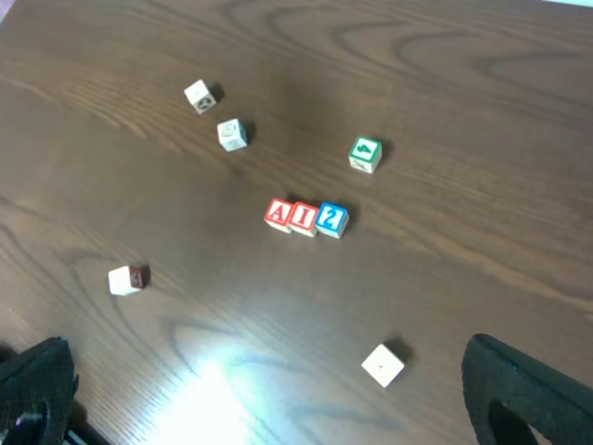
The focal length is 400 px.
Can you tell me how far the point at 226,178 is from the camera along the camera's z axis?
549mm

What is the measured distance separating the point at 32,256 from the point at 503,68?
2.326ft

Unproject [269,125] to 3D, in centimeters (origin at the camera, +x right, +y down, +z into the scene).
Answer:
(-3.8, -13.5, 55.6)

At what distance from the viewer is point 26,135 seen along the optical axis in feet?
2.195

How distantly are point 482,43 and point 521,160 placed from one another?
0.162m

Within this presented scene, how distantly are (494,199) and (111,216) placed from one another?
1.665 feet

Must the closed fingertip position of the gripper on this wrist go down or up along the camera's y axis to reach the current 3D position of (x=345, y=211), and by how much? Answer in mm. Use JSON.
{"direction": "up", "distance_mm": 46}

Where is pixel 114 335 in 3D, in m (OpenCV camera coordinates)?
(-0.247, 0.153, 0.523)

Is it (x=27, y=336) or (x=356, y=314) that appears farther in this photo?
(x=27, y=336)

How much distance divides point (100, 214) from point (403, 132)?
0.445m

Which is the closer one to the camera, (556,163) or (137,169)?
(556,163)

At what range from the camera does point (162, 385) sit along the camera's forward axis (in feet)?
1.602

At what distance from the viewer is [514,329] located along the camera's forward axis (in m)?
0.423

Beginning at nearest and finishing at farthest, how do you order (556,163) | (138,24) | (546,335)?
(546,335), (556,163), (138,24)

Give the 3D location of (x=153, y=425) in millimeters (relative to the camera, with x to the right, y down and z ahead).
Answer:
(-175, 249, 476)

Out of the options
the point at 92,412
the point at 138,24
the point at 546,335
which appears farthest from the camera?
the point at 138,24

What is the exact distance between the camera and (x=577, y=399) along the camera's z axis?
0.068 metres

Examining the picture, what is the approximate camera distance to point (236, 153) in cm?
55.6

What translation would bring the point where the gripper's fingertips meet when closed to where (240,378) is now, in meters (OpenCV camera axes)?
(-0.058, 0.150, 0.374)

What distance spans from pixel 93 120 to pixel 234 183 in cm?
29.4

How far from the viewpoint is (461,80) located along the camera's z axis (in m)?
0.510

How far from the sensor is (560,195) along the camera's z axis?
44.8 centimetres

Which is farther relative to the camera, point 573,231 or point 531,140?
point 531,140

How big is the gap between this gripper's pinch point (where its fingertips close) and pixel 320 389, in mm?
384

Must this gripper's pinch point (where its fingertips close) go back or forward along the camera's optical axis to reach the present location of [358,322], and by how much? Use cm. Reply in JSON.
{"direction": "forward", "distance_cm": 36.3}

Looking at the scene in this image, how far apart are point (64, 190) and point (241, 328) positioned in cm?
37.5

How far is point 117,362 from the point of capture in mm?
510
